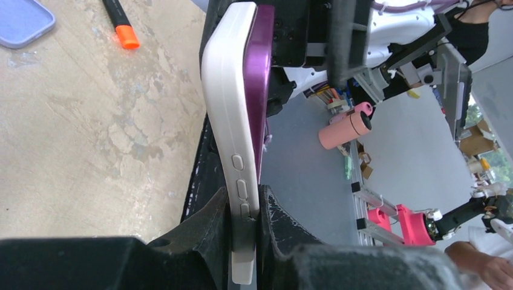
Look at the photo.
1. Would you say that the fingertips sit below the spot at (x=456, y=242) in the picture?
No
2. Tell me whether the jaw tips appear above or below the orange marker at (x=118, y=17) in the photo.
Below
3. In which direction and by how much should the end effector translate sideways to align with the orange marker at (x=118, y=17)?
Left 8.5 in
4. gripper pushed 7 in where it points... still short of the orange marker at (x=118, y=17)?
Yes
